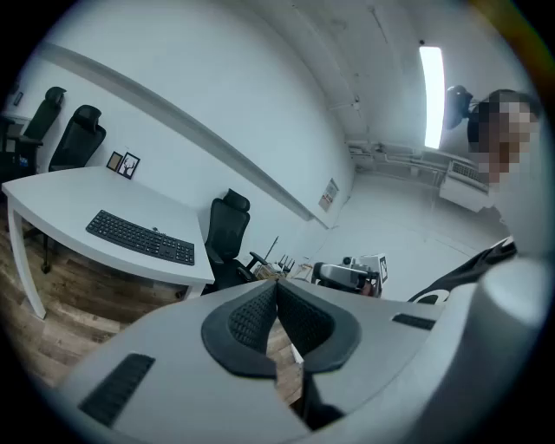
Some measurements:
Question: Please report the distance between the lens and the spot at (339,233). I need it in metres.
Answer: Somewhere near 2.601 metres.

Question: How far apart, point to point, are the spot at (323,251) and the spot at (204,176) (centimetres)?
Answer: My estimate is 252.0 centimetres.

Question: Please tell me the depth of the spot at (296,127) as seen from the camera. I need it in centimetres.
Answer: Maybe 138.8 centimetres.

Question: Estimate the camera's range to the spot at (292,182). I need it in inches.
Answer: Around 65.2 inches.

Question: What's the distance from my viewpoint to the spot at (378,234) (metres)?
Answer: Close to 2.107 metres.

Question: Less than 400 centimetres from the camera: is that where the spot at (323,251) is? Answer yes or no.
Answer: Yes

